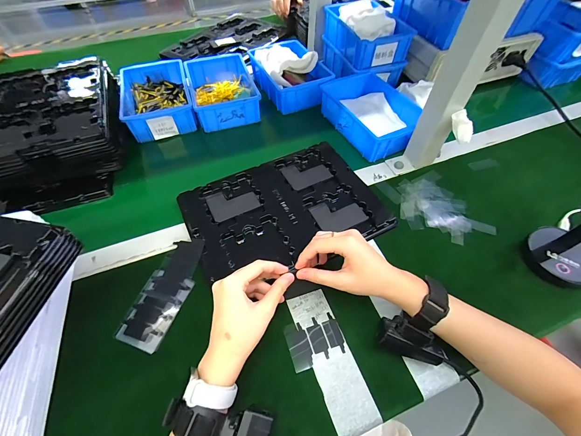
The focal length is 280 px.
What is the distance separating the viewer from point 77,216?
567 mm

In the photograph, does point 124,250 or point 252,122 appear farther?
point 252,122

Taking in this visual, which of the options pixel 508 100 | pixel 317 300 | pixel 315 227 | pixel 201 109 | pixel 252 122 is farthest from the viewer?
pixel 508 100

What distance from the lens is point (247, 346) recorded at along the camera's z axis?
0.943 ft

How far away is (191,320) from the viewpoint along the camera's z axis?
0.369 m

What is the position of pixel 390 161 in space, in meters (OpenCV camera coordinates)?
(0.197, -0.110, 0.545)

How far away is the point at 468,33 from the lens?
13.62 inches

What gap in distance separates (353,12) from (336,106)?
0.274 meters

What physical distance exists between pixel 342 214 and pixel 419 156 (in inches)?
7.59

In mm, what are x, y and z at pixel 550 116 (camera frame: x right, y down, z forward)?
(674, -264, 720)

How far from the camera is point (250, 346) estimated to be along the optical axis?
289 millimetres

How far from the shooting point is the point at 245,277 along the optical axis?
0.308 meters

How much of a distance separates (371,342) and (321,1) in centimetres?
75.7

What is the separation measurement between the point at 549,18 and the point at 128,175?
1.081 meters

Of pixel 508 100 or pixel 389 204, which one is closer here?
pixel 389 204

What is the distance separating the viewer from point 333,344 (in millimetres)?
352

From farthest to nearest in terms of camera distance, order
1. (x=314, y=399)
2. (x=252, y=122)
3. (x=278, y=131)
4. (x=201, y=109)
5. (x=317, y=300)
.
1. (x=278, y=131)
2. (x=252, y=122)
3. (x=201, y=109)
4. (x=317, y=300)
5. (x=314, y=399)

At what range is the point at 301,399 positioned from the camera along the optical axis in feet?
1.050

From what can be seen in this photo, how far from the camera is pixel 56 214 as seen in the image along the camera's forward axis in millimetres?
534

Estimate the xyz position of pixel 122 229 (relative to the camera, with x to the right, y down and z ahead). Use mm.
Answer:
(-389, 26, 644)

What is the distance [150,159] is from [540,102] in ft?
3.442

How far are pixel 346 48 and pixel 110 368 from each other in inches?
28.95

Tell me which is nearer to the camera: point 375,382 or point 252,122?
point 375,382
